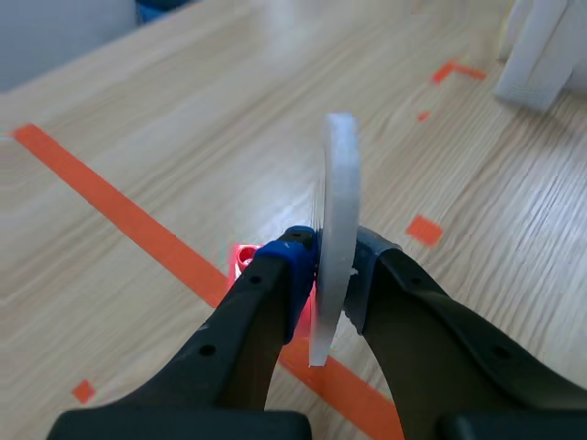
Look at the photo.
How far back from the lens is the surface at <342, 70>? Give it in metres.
0.343 metres
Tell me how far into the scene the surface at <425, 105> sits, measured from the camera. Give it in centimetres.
30.8 centimetres
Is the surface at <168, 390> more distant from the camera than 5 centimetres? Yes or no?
yes
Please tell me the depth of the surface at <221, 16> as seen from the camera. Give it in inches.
16.4 inches
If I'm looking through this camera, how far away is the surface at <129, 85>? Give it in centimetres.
33.9 centimetres
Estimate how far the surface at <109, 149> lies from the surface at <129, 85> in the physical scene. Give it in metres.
0.089 metres
